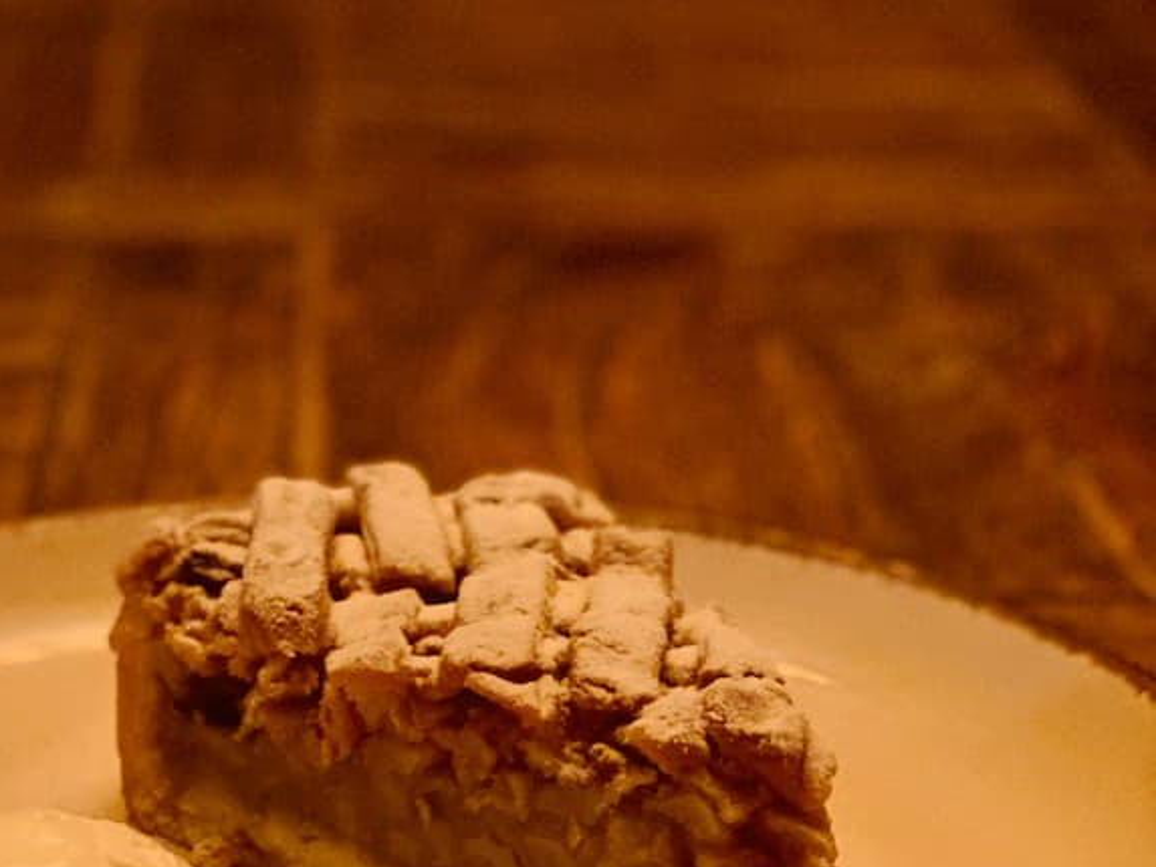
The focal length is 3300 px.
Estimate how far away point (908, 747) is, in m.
0.509
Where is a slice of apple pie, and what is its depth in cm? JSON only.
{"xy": [495, 753], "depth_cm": 46.2}
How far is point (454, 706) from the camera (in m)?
0.462
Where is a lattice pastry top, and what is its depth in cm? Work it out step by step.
Position in the image: (473, 620)
Opposite edges: (152, 541), (830, 759)
Size in the image = √((830 − 152)² + (759 − 541)²) = 712 px
Real size ≈ 10.2 cm
Depth = focal length × real size ÷ size in the image = 3300 × 10.2 ÷ 712 = 47.3 cm
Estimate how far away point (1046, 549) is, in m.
0.618
